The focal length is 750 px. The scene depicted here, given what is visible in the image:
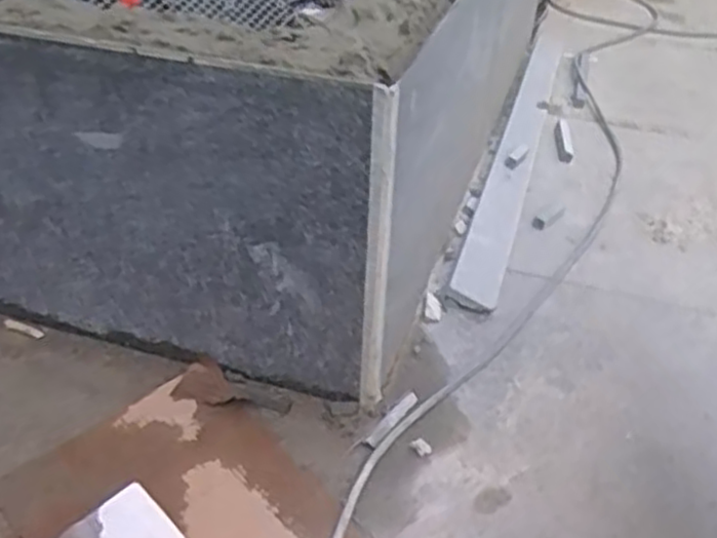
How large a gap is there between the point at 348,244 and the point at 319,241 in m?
0.03

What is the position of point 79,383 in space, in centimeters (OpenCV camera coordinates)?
(-33.6, 13.8, 90.5)

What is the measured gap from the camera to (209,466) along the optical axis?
0.80 metres

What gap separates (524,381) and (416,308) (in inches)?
7.06

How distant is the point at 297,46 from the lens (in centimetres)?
75.6

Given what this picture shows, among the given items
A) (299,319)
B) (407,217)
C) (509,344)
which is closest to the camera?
(299,319)

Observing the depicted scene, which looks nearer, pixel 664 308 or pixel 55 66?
pixel 55 66

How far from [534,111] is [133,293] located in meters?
0.98

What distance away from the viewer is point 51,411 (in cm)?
88.3

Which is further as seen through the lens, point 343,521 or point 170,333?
point 170,333

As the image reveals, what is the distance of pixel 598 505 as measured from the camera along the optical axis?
790mm

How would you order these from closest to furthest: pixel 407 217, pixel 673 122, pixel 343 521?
pixel 343 521, pixel 407 217, pixel 673 122

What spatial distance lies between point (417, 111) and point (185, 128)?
0.780ft

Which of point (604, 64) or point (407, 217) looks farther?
point (604, 64)

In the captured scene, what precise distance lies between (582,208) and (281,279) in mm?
672

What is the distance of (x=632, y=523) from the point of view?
78.0 cm

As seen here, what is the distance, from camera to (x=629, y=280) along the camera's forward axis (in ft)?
3.66

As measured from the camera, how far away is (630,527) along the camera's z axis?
0.78 m

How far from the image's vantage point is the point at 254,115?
71.4cm

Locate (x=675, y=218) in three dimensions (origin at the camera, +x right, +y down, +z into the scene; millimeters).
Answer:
(536, -86, 1271)

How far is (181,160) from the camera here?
76.4 cm

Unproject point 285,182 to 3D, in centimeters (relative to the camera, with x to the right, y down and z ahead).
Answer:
(-7.2, -8.6, 74.6)

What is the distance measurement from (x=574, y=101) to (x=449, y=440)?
103.1 cm
